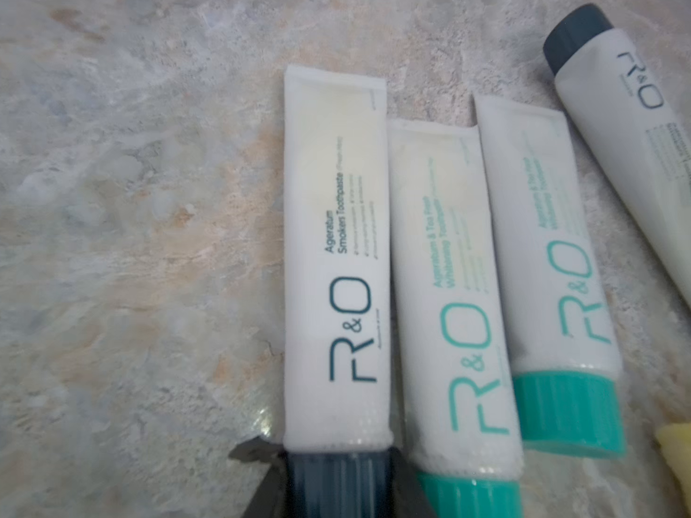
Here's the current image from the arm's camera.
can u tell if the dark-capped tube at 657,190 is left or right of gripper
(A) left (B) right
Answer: (B)
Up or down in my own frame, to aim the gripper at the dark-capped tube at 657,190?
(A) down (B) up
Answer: (B)
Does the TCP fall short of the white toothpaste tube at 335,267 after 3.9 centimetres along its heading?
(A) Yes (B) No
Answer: (B)
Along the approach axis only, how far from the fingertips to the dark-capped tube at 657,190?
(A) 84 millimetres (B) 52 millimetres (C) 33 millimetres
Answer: (A)
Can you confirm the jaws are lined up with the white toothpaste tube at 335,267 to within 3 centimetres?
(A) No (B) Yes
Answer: (A)
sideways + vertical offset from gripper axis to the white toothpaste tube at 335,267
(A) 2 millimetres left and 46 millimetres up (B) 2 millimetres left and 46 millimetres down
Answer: (A)
